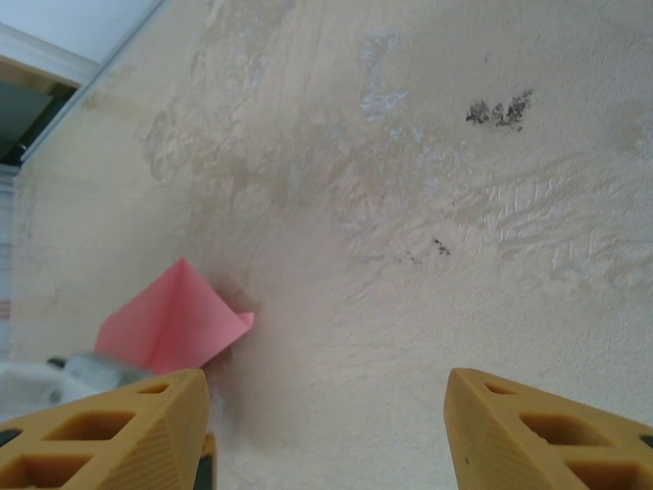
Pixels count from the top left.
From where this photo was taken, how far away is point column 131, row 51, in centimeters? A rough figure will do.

47 centimeters, roughly.

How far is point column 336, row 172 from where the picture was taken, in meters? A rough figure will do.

Estimated at 0.26 meters.

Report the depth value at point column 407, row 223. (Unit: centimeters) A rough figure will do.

I'd say 23 centimeters.

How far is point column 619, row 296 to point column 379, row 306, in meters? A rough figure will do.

~0.12 meters

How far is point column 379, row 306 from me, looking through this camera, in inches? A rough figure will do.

Estimated at 9 inches.

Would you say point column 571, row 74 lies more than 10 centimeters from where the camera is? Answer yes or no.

yes

